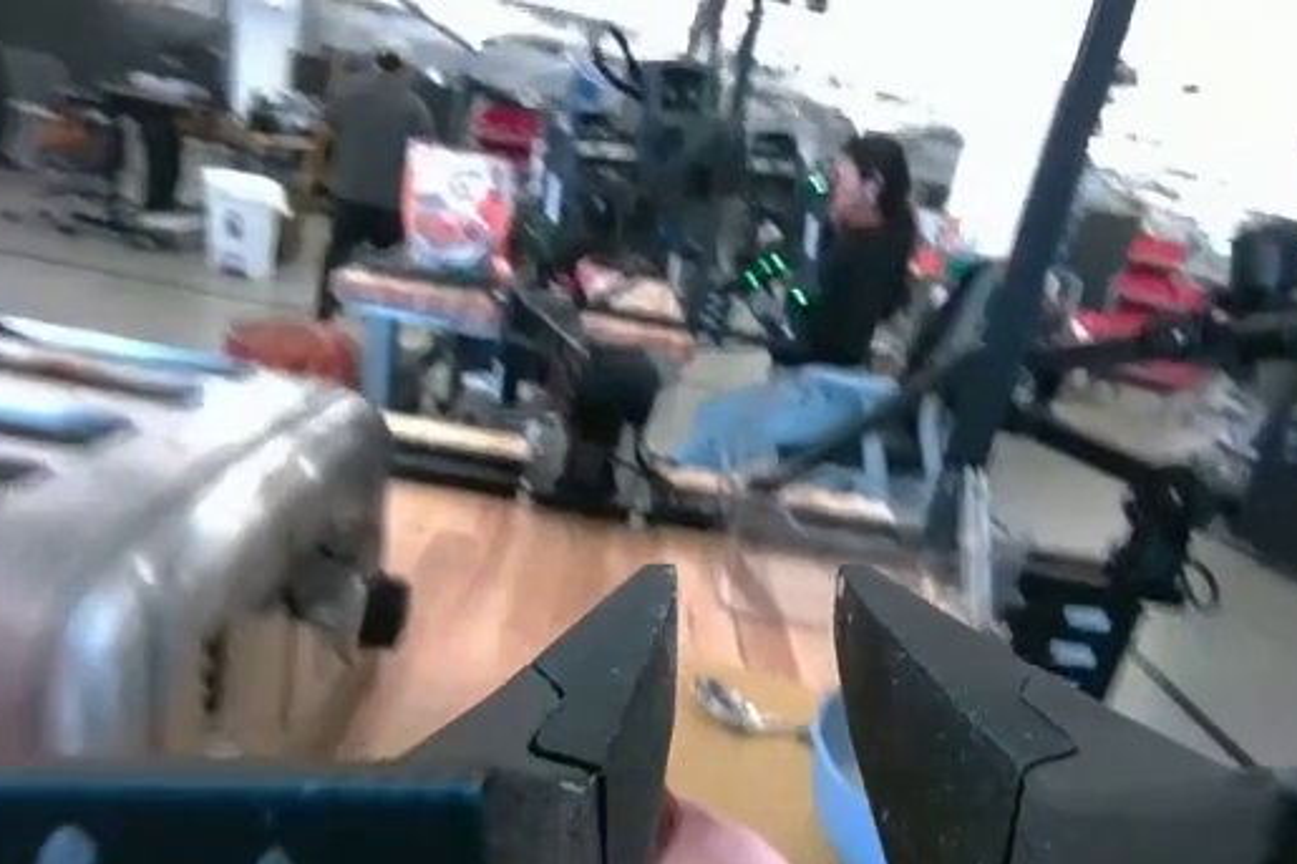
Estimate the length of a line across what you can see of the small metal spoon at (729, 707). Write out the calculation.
Real span ≈ 7.0 cm
Edges: (692, 689), (789, 737)
Span in pixels = √((789 - 692)² + (737 - 689)²) = 108 px
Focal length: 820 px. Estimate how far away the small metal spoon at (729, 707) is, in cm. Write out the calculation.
Depth = focal length · real span / span in pixels = 820 · 7.0 / 108 = 53.1 cm
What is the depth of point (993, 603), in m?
0.73
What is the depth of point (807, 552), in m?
0.73
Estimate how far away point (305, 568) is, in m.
0.34
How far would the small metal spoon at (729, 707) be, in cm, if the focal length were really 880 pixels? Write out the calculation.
Depth = focal length · real span / span in pixels = 880 · 7.0 / 108 = 57.0 cm
